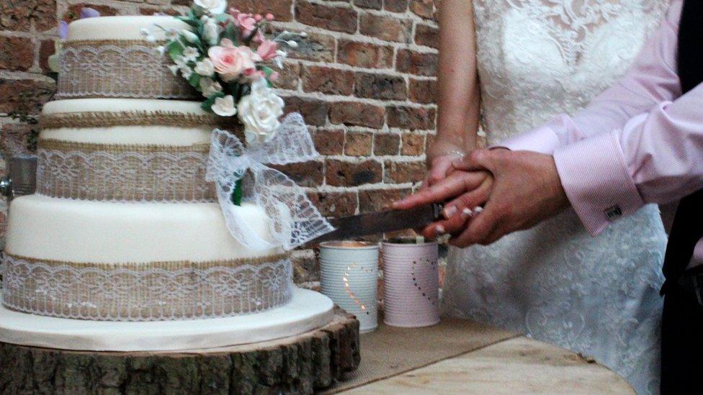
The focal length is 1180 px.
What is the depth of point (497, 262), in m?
1.770
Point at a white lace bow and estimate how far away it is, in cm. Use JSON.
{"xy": [266, 186], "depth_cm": 148.7}
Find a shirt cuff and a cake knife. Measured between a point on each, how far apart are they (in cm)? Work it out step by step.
Shirt cuff: pixel (597, 180), depth ≈ 146.2 cm
Cake knife: pixel (382, 221), depth ≈ 152.4 cm
Gap across the image ≈ 27.1 cm
Depth gap = 152.4 - 146.2 = 6.2 cm
Straight-line distance = sqrt(gap across the image^2 + depth gap^2) = sqrt(27.1^2 + 6.2^2) = 27.8 cm
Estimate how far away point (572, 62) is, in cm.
170.0
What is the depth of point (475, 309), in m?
1.800
